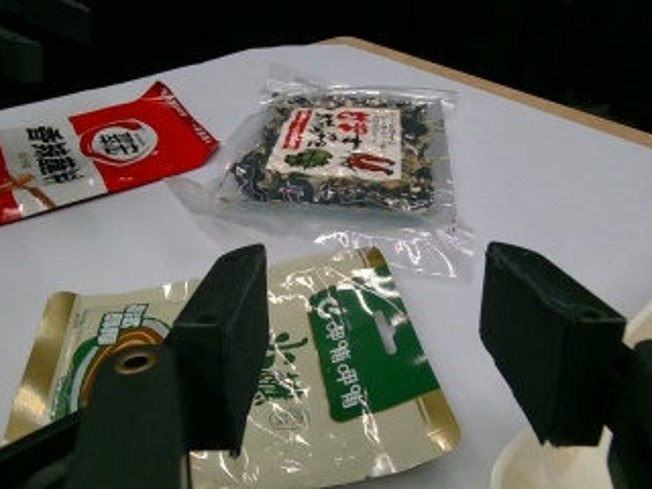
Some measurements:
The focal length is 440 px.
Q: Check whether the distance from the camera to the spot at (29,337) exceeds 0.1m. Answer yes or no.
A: Yes.
